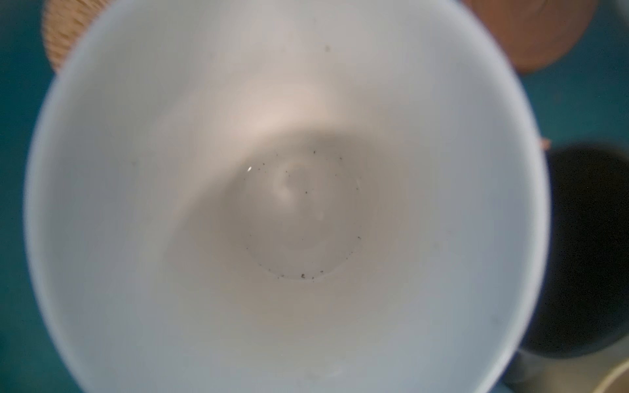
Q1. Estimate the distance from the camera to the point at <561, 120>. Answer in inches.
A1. Approximately 7.4 in.

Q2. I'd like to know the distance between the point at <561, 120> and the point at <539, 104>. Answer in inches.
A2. Approximately 0.9 in.

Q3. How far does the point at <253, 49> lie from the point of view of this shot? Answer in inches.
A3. Approximately 2.2 in.

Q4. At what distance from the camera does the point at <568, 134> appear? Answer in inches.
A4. Approximately 7.5 in.

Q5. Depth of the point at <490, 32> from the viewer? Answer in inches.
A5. Approximately 6.8 in.

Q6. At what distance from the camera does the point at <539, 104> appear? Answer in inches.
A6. Approximately 7.4 in.

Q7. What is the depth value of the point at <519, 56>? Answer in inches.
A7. Approximately 6.9 in.

